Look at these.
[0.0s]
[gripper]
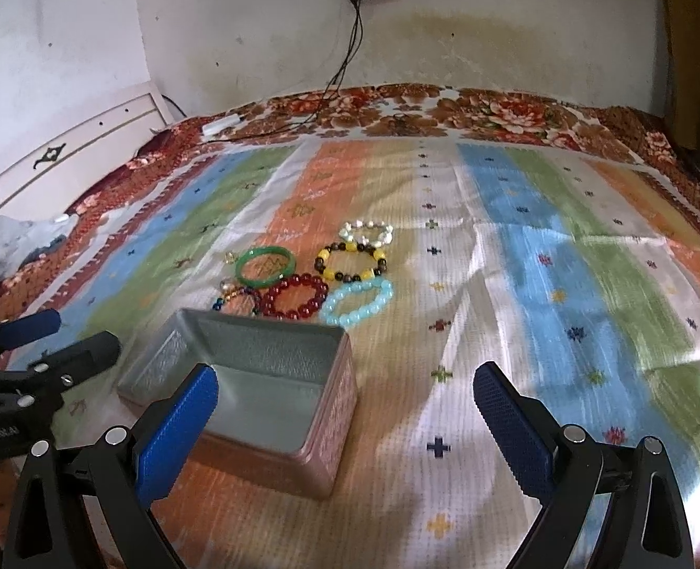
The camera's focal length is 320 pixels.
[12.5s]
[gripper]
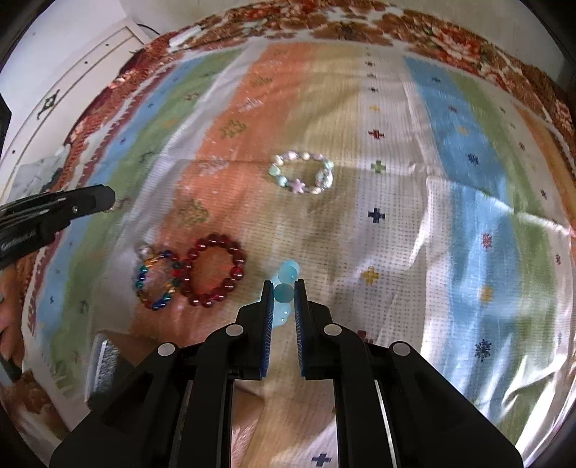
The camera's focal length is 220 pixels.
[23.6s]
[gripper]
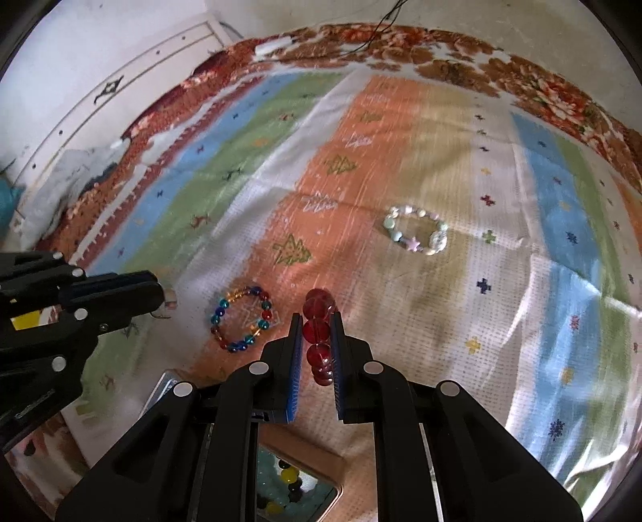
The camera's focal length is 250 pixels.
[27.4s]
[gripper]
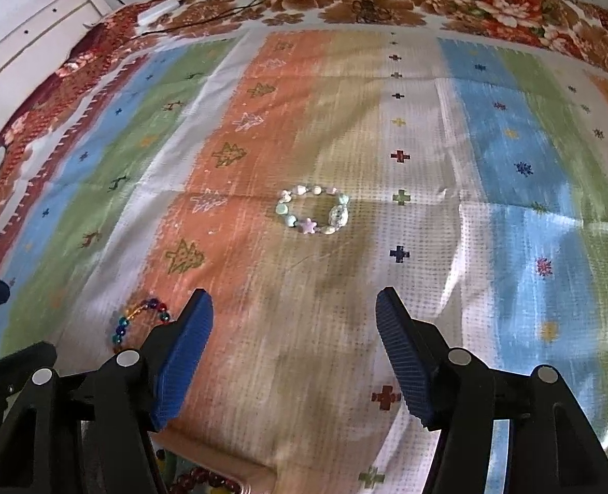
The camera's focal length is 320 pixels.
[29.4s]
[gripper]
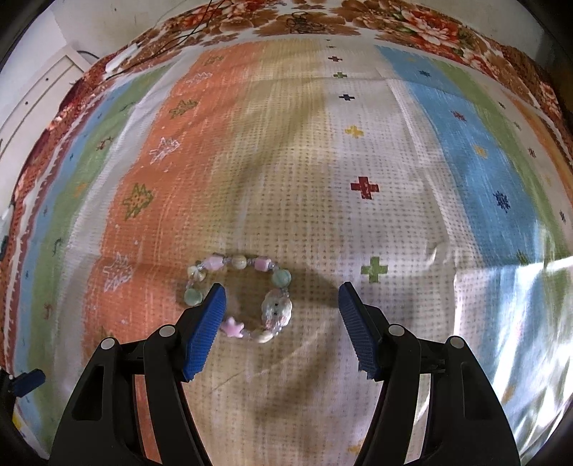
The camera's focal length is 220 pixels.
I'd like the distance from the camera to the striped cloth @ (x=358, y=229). around 0.130 metres
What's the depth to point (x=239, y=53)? around 0.266 metres
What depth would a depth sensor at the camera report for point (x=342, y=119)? around 0.172 metres
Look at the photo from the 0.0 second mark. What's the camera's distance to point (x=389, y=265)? around 0.354 metres
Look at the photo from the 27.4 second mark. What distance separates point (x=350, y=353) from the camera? around 0.222 metres
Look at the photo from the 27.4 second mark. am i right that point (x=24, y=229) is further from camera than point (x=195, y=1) no
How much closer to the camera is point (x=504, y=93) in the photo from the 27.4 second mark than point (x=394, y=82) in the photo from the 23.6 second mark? 0.057 metres
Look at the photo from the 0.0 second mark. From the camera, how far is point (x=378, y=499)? around 0.161 metres
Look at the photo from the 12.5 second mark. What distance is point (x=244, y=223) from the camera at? around 0.216 metres
